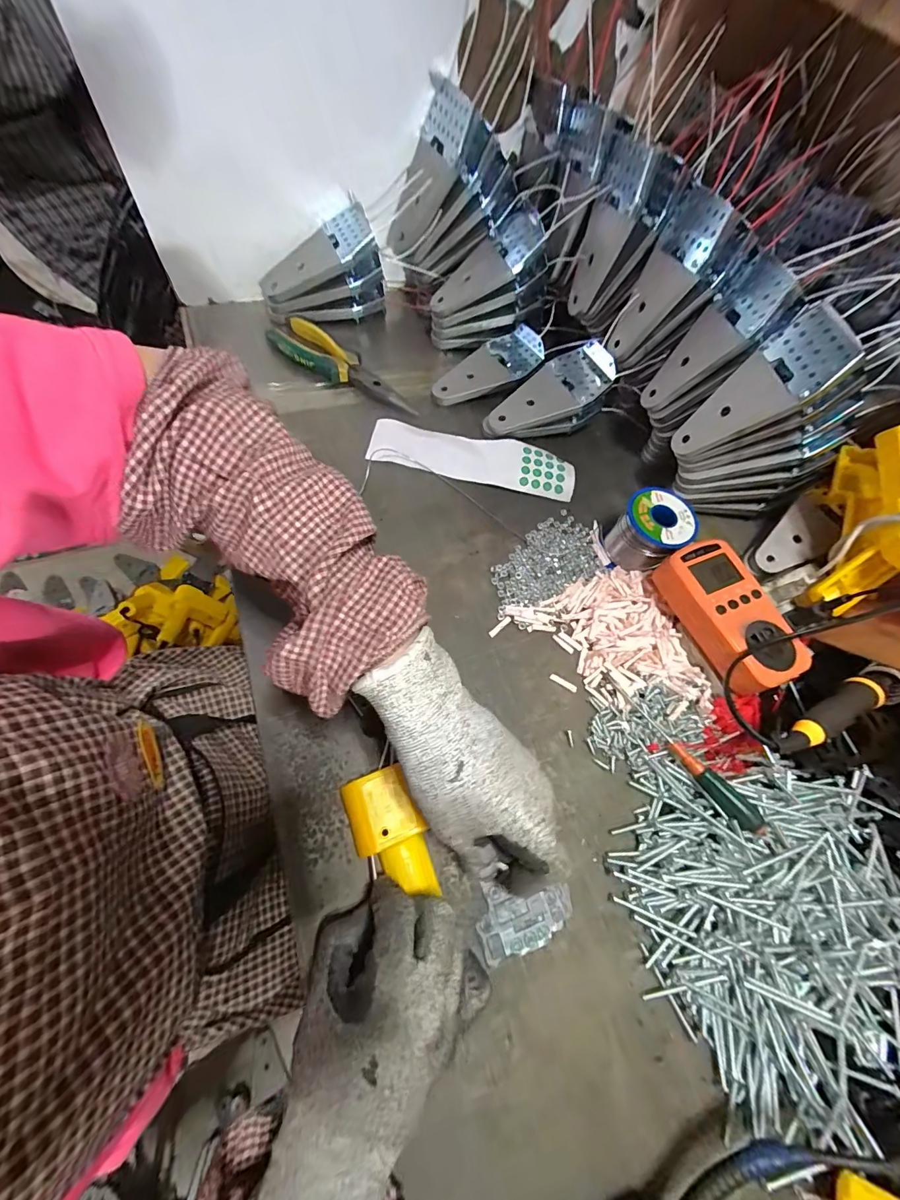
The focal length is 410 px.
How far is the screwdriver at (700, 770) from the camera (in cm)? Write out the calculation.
Edge pixels: (680, 703), (759, 834)
Physical size across the line of sight ≈ 12.3 cm
Size in pixels = √((759 - 680)² + (834 - 703)²) = 153 px
Depth = focal length · physical size / size in pixels = 410 · 12.3 / 153 = 33.0 cm
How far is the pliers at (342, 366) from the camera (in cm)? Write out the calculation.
Edge pixels: (273, 325), (418, 415)
Physical size across the line of sight ≈ 19.4 cm
Size in pixels = √((418 - 273)² + (415 - 325)²) = 171 px
Depth = focal length · physical size / size in pixels = 410 · 19.4 / 171 = 46.5 cm
